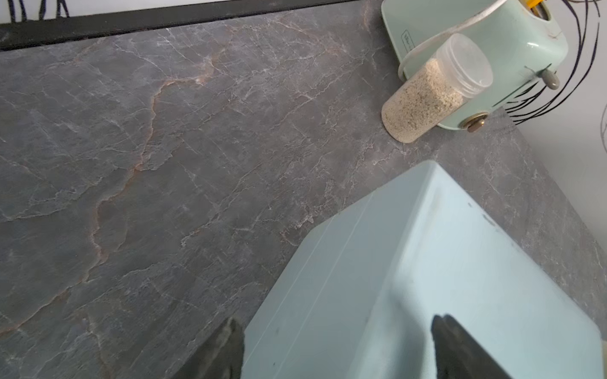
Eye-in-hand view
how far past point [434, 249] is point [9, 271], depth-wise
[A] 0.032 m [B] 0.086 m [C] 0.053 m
B
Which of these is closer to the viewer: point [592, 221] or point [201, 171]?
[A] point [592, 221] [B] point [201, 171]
B
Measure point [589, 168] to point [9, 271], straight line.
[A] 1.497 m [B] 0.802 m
B
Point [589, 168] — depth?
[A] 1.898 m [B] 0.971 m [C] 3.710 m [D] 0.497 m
D
